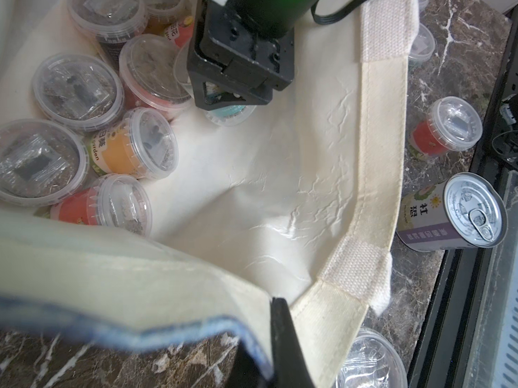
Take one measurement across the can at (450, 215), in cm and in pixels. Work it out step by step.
Physical size ≈ 7.0 cm
Edges: (448, 179), (453, 248)
Size in pixels = √((453 - 448)² + (248 - 179)²) = 69 px
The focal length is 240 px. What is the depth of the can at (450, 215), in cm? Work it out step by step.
Distance = focal length · physical size / size in pixels = 240 · 7.0 / 69 = 24.3 cm
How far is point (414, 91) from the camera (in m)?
0.399
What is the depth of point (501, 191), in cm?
36.3
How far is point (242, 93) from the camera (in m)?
0.178
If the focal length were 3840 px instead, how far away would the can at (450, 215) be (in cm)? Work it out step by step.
Distance = focal length · physical size / size in pixels = 3840 · 7.0 / 69 = 389.6 cm
